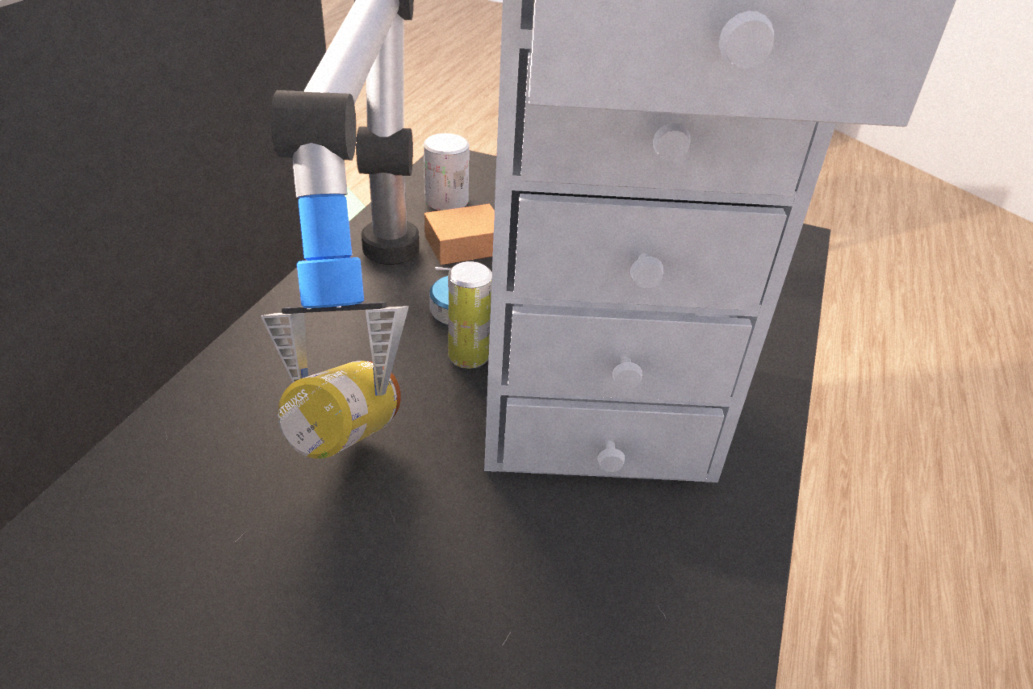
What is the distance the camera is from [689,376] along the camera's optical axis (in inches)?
29.39

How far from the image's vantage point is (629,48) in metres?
0.423

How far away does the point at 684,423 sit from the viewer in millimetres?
787

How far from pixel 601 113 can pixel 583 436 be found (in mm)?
349

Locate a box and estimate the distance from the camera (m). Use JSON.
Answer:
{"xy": [461, 233], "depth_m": 1.160}

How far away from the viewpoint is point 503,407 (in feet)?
3.004

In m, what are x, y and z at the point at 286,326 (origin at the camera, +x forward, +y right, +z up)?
(0.807, -0.241, 0.019)

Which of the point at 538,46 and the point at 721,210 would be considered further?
the point at 721,210

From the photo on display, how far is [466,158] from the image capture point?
1.251m

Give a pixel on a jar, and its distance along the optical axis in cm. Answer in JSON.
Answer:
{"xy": [336, 409], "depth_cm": 74.4}

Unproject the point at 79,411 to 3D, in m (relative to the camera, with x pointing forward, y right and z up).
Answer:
(1.136, -0.645, -0.099)

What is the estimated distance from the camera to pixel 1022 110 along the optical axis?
3.257 meters

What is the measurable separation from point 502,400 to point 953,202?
130.11 inches

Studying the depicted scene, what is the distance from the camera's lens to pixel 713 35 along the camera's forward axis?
41.8 cm

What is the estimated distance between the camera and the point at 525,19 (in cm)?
57.3

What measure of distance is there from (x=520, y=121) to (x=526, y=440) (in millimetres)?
322

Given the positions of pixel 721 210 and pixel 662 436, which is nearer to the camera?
pixel 721 210

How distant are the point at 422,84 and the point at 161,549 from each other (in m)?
3.839
